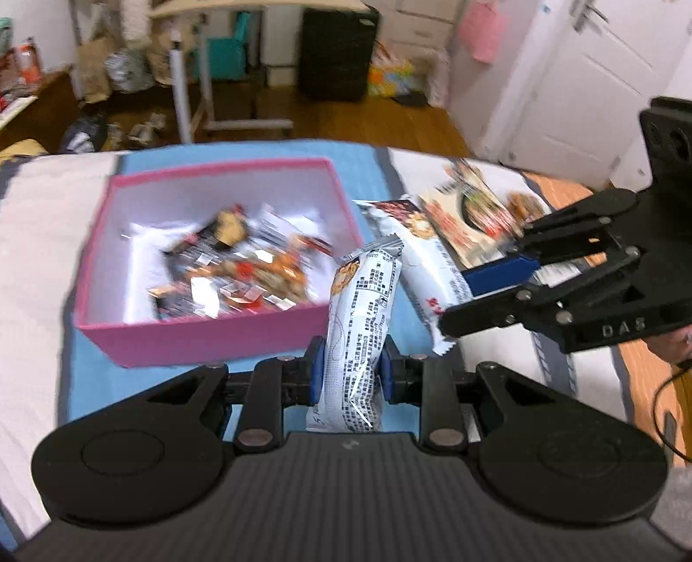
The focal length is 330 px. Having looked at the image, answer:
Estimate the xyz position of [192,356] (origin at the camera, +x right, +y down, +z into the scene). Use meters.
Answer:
(-0.165, 0.083, 0.318)

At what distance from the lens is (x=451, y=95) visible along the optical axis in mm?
1562

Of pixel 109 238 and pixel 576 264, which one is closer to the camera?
pixel 109 238

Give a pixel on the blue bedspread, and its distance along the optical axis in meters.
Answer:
(371, 170), 0.558 meters

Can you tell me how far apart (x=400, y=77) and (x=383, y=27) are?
1.031 feet

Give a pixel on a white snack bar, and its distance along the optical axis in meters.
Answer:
[361, 329], 0.134 meters

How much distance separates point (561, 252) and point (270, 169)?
1.103ft

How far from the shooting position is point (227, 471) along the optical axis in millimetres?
51

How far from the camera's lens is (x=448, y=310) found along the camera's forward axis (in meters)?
0.175

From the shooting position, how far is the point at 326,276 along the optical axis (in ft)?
1.393

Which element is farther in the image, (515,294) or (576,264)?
(576,264)

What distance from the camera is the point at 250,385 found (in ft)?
0.284

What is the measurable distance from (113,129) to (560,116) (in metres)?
2.101

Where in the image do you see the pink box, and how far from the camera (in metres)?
(214,336), 0.284 metres

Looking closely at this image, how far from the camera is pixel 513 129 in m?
1.273

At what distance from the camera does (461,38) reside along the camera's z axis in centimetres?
123.8

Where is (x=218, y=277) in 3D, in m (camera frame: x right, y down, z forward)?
(-0.143, -0.003, 0.347)

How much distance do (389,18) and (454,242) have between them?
1561 millimetres

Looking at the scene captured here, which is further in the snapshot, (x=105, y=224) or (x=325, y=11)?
(x=325, y=11)

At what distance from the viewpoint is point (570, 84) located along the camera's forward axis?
1003 mm
